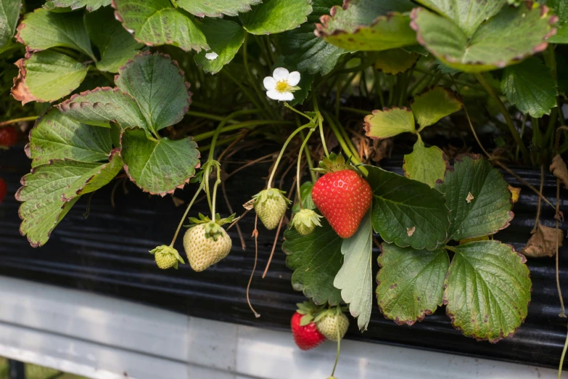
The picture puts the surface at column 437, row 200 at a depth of 0.34 meters.
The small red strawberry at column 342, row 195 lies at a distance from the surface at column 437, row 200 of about 0.05 meters.
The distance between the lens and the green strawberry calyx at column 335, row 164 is 0.37 meters.
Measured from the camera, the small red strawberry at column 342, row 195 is 0.34 meters away.
